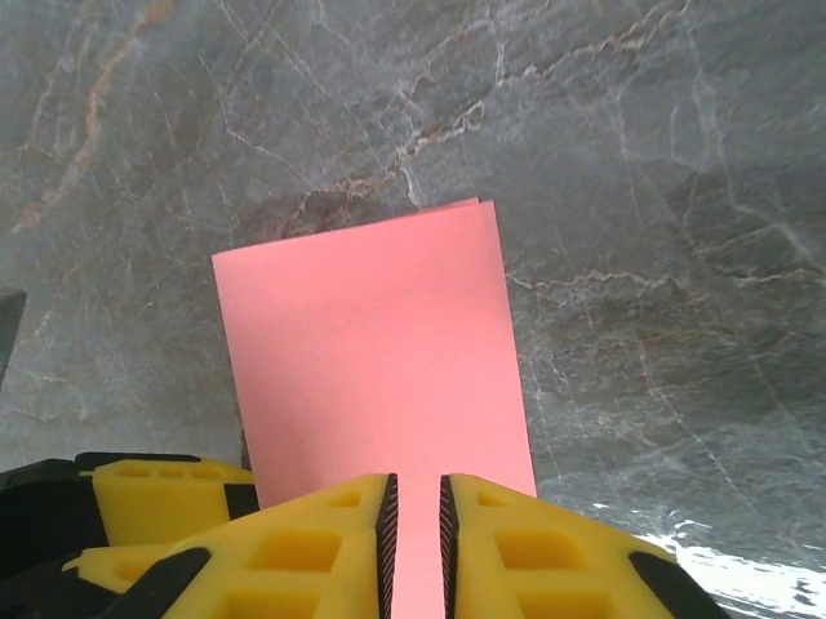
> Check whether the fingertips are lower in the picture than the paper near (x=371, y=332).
Yes.
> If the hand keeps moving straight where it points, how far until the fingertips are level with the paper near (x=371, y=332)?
That'd be 2.3 inches.
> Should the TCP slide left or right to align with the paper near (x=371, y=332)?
Pretty sure it's left.
